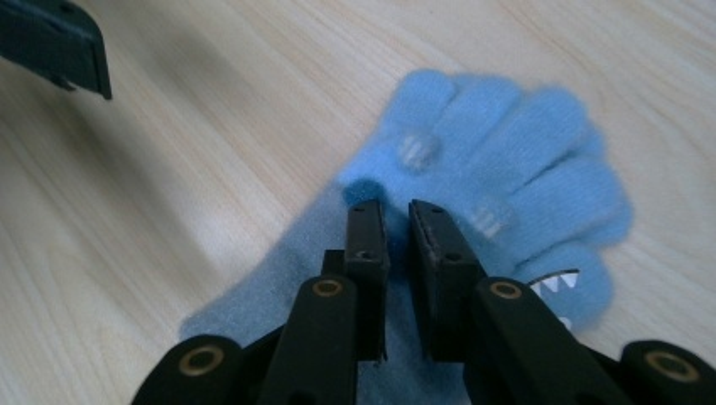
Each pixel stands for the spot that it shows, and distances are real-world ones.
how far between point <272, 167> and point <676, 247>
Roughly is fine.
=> roughly 5 inches
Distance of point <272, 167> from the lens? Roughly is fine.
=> Point <272, 167> sits about 5 inches away.
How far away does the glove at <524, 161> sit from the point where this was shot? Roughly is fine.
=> It's roughly 4 inches from the lens.
